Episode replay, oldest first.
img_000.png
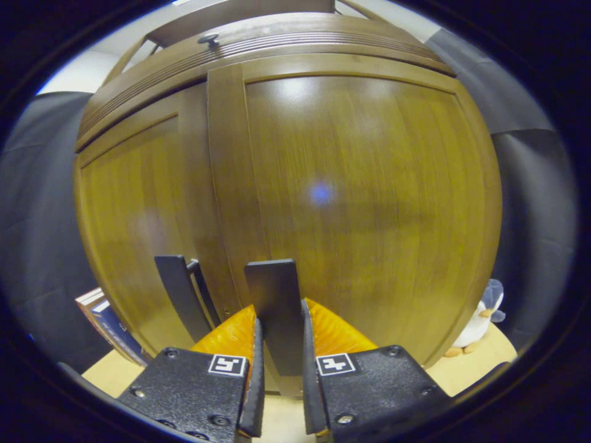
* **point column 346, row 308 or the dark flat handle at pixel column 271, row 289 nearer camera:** dark flat handle at pixel column 271, row 289
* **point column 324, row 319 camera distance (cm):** 10.8
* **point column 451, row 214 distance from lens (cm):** 13.4
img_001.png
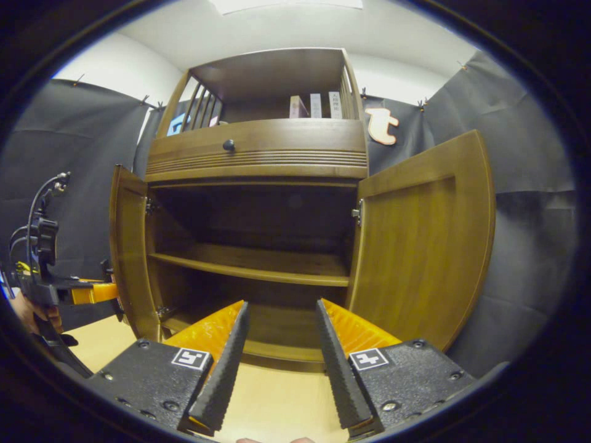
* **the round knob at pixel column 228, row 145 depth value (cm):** 36.4
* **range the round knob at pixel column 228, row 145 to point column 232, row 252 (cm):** 38.2
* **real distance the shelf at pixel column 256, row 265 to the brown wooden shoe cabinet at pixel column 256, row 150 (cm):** 31.0
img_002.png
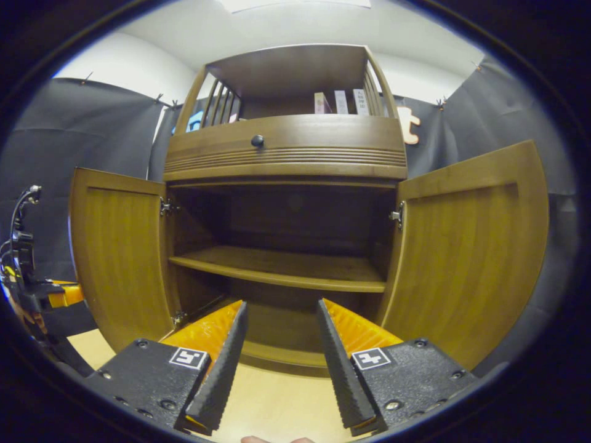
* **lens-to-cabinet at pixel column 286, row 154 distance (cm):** 34.7
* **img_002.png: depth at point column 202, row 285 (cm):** 57.2
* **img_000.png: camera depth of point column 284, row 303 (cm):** 11.5
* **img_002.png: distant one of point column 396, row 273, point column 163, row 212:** point column 163, row 212
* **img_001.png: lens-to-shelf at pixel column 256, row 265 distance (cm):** 48.3
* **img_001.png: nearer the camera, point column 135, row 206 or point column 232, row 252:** point column 135, row 206
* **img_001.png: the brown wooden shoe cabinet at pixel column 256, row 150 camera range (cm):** 37.5
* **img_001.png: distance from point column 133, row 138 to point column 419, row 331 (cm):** 147.8
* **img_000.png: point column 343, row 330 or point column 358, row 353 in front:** point column 358, row 353
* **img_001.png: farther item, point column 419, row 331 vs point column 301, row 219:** point column 301, row 219
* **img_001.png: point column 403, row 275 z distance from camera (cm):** 19.6
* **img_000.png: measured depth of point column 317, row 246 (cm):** 14.6
